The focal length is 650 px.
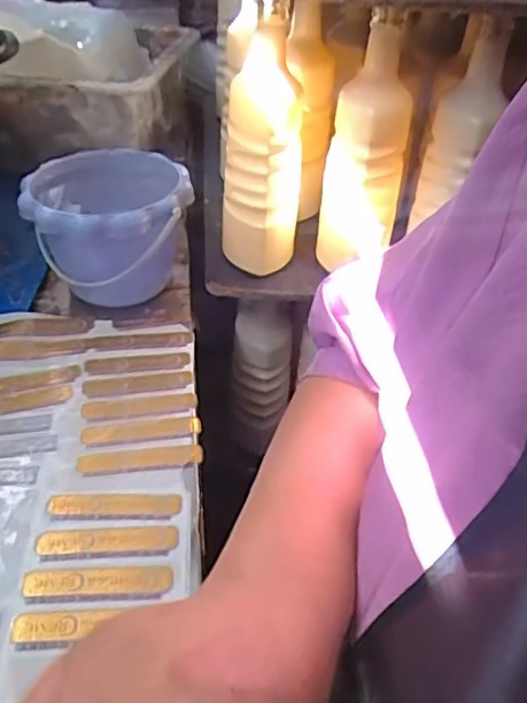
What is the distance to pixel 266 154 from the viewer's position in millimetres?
600

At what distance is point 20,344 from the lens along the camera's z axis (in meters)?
0.618

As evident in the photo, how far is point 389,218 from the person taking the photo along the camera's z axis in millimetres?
661

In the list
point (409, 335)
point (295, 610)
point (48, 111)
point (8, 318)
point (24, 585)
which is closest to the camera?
point (295, 610)

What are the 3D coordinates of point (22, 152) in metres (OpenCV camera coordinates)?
(-0.367, -0.303, 1.002)

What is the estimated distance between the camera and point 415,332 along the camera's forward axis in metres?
0.302

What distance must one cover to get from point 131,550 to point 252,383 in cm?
38.1

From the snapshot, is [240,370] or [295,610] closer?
[295,610]

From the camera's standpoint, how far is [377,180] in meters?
0.615

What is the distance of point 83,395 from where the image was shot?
56.7 cm

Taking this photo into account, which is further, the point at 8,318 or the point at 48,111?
the point at 48,111

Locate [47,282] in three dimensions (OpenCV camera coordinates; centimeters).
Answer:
(-23.0, -7.4, 69.7)

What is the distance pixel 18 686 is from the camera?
1.205ft

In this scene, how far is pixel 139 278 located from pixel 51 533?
287 millimetres

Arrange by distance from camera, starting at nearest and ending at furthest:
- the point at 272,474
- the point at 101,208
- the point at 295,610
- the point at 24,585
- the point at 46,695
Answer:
the point at 46,695 < the point at 295,610 < the point at 272,474 < the point at 24,585 < the point at 101,208

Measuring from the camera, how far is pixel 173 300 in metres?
0.689

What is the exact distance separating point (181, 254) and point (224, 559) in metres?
0.522

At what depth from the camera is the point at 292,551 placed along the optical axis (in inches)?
11.00

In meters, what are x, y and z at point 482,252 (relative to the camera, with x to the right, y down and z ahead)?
(0.090, -0.041, 0.266)

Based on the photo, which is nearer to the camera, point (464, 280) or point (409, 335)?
point (464, 280)

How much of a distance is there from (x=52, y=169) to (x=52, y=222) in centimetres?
13.6

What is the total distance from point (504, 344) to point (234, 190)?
447mm

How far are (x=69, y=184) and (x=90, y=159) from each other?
0.037 m
